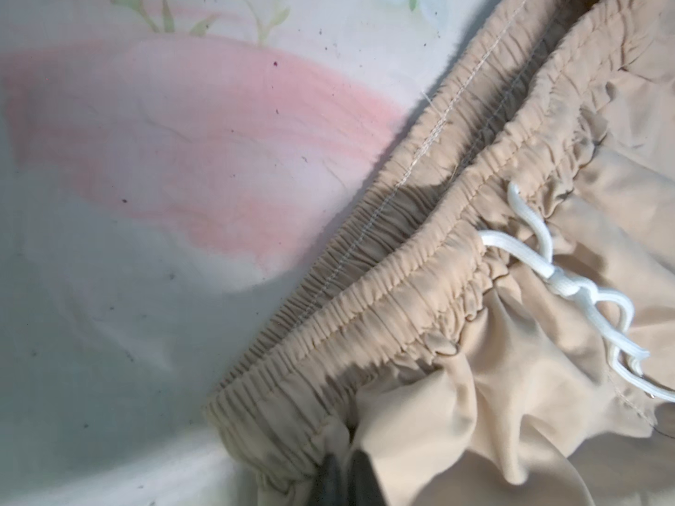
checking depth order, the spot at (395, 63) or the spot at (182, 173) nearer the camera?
The spot at (182, 173) is nearer.

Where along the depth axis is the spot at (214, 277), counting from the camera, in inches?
Around 4.3 inches.

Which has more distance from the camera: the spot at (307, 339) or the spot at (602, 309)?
The spot at (602, 309) is the farther one.

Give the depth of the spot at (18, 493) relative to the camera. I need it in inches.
Roughly 3.4 inches.

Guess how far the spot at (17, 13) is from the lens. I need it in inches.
Close to 3.9 inches.

